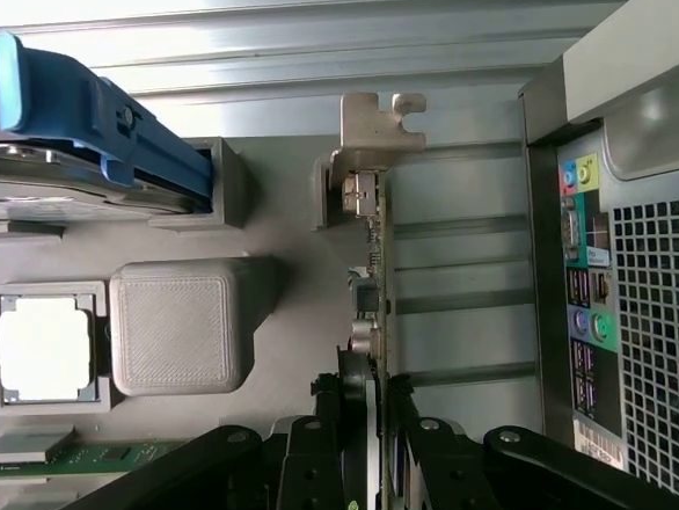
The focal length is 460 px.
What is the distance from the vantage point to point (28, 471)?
20.9cm

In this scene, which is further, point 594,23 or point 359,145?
point 594,23

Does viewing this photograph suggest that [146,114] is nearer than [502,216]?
Yes

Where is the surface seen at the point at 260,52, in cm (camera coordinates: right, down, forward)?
(-4.2, -10.7, 24.0)

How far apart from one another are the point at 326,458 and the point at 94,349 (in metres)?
0.178

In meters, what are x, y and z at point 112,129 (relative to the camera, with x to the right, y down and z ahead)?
(-0.052, -0.029, 0.103)

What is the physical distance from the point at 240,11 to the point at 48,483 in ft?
0.880

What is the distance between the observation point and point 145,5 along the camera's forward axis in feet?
0.782

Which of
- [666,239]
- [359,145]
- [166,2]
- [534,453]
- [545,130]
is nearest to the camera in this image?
[534,453]

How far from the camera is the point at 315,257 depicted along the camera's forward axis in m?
0.238

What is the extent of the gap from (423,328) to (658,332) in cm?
10.7

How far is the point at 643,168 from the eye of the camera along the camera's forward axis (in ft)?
0.552

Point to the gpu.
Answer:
[373, 276]

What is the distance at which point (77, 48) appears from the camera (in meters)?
0.239

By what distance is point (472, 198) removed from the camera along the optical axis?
0.798ft

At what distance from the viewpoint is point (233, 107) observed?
0.790 ft

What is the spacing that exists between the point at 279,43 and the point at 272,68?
0.55 inches

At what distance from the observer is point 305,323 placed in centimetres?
23.8
